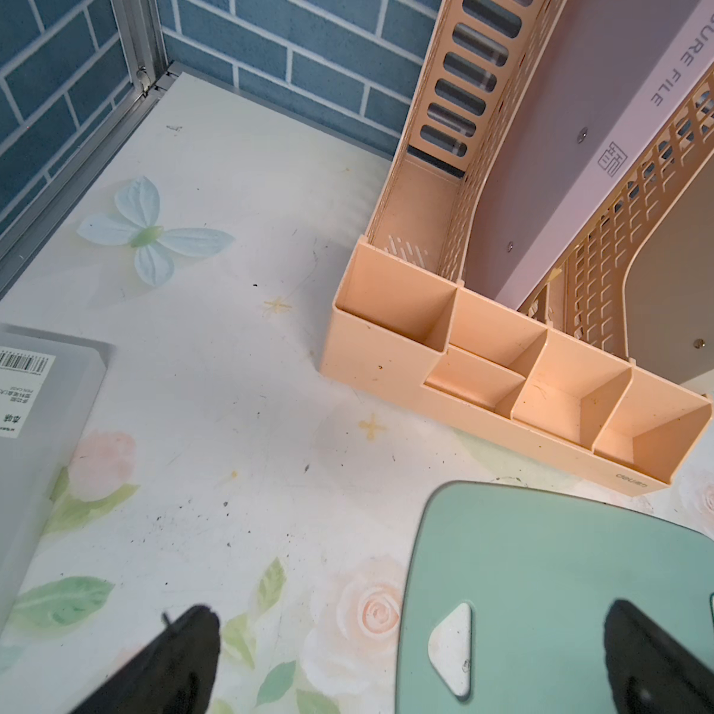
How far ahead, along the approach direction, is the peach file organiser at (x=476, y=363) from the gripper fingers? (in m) 0.234
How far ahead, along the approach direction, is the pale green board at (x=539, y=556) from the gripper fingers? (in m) 0.178
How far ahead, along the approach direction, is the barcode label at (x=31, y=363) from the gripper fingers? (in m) 0.180
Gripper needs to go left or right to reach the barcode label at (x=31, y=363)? left
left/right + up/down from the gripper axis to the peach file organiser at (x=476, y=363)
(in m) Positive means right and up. [0.054, -0.047]
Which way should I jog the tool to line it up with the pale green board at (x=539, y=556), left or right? right
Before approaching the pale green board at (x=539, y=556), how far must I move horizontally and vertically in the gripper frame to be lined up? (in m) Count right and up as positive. [0.110, -0.189]
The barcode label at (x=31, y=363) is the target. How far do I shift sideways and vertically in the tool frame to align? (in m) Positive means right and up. [-0.249, -0.020]
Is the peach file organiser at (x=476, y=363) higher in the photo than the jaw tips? yes
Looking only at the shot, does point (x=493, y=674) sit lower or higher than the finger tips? lower
